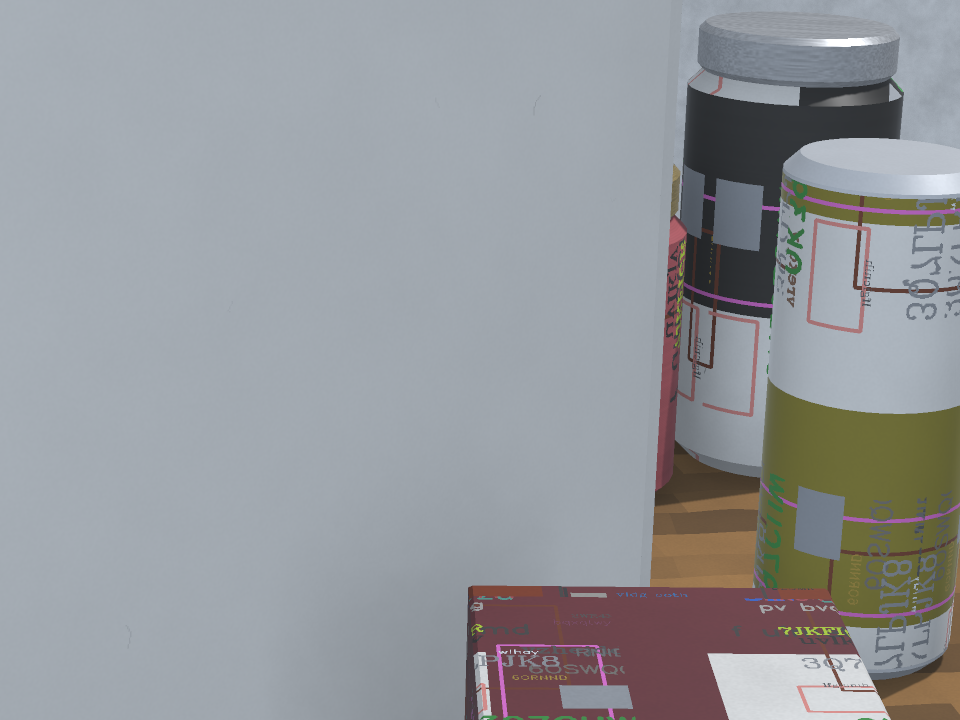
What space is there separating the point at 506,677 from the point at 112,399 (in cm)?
8.6

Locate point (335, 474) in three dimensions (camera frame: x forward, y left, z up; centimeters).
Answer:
(40.4, 2.8, -2.2)

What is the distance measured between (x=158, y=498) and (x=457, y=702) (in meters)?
0.097

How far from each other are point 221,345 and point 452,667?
100mm

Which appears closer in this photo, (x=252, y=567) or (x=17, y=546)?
(x=17, y=546)

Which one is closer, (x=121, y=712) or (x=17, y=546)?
(x=17, y=546)

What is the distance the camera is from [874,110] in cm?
64.3

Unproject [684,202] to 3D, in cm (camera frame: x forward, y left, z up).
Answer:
(67.4, -6.7, 5.1)

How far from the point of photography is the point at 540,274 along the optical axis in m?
0.427

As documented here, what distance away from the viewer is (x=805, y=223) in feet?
1.673

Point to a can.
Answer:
(867, 394)

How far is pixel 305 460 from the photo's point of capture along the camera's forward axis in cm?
39.8

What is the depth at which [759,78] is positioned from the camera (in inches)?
25.18

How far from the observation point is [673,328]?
638mm

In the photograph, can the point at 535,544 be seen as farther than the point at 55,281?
Yes

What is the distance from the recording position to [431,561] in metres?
0.427

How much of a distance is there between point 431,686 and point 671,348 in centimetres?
22.7

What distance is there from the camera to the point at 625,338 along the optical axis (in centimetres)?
44.8
